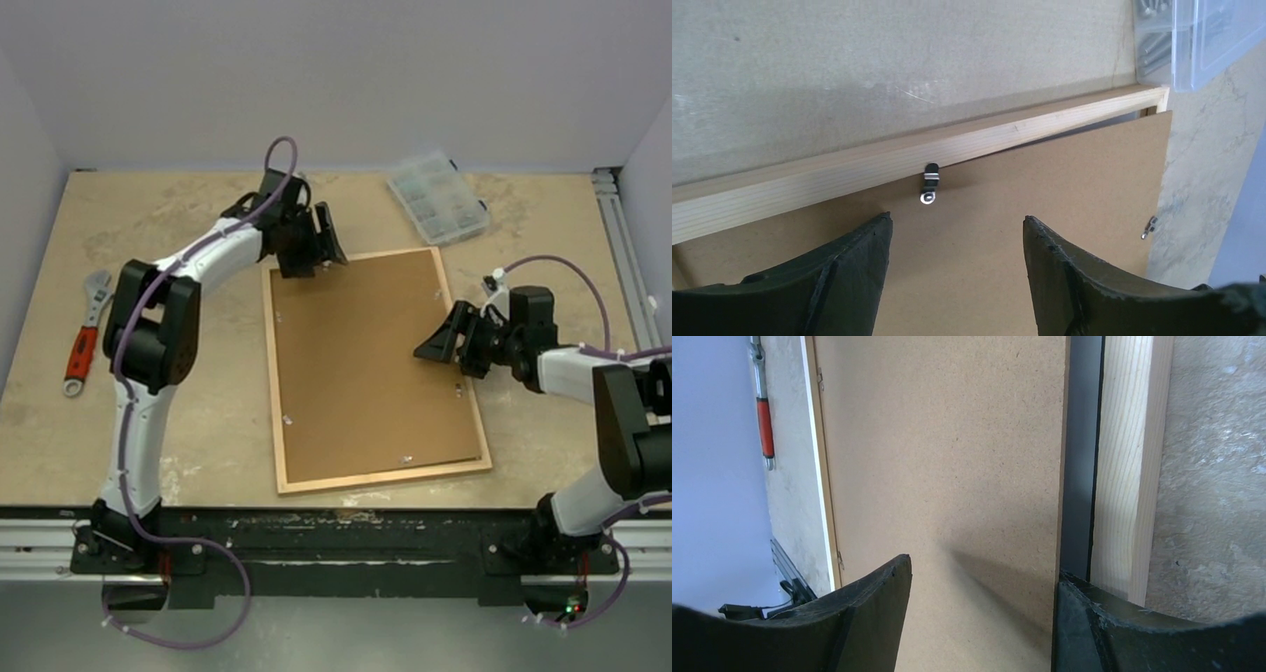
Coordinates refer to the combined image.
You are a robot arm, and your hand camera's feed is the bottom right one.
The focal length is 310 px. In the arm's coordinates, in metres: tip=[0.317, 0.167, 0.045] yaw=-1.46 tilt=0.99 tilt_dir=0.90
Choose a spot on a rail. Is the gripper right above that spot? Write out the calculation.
Rail: pixel (1124, 462)
Going straight down, the gripper lands at: (979, 559)
Gap right in the picture: about 0.059 m
Gap up in the picture: about 0.049 m
Picture right, in the arm's axes = (cos(yaw), sin(yaw)) = (cos(-1.46), sin(-1.46)) = (0.111, -0.994)
Picture up, in the arm's axes = (-sin(yaw), cos(yaw)) = (0.994, 0.111)
Move = gap right * picture right + gap up * picture up = 0.059 * (0.111, -0.994) + 0.049 * (0.994, 0.111) = (0.055, -0.053) m
New position = tip + move = (0.317, 0.167) + (0.055, -0.053) = (0.372, 0.114) m
Distance to move = sqrt(0.055^2 + (-0.053)^2) = 0.076 m
Lined up (within 0.02 m)? 0.076 >= 0.02, so no
